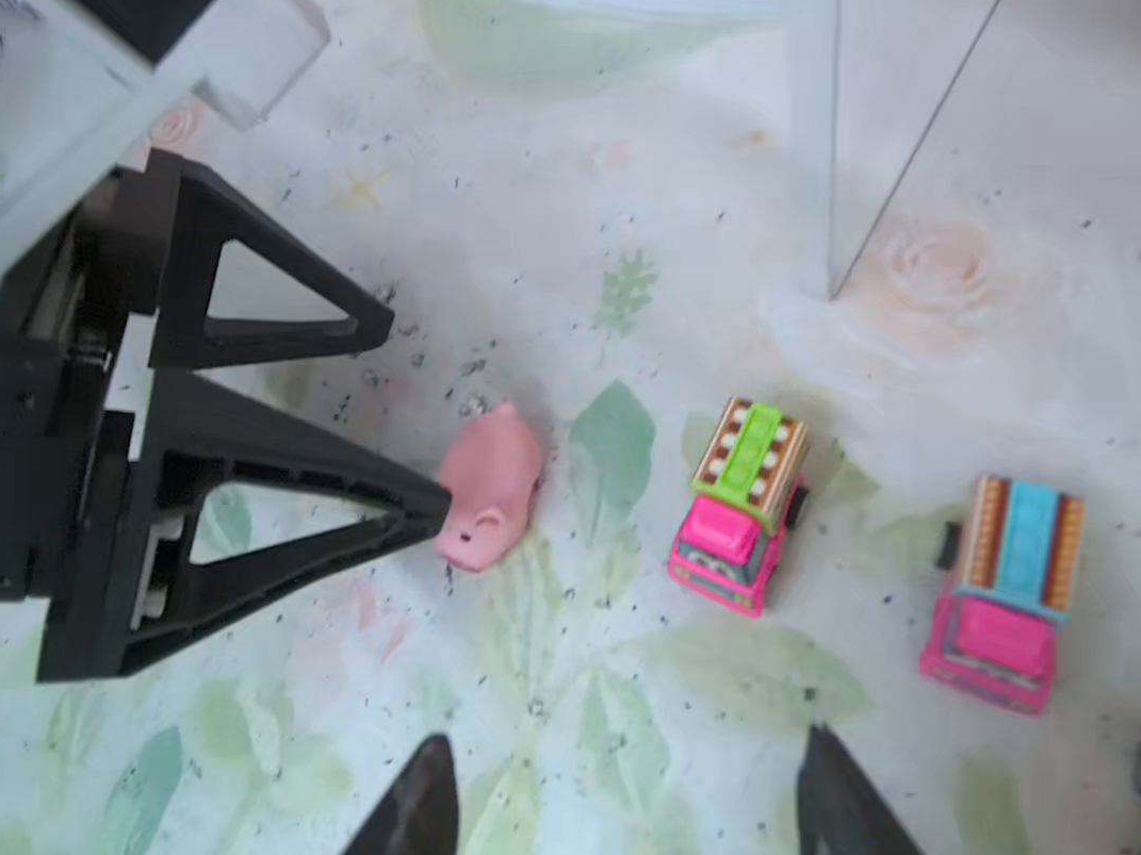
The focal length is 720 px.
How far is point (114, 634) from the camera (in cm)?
14.9
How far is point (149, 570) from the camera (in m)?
0.148
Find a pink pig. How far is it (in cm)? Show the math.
Location: (492, 464)
Opposite edges: (439, 473), (530, 498)
Size in the image = √((530 − 439)² + (498 − 473)²) = 94 px
Real size ≈ 2.9 cm
Depth = focal length × real size ÷ size in the image = 720 × 2.9 ÷ 94 = 22.2 cm
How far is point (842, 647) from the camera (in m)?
0.203
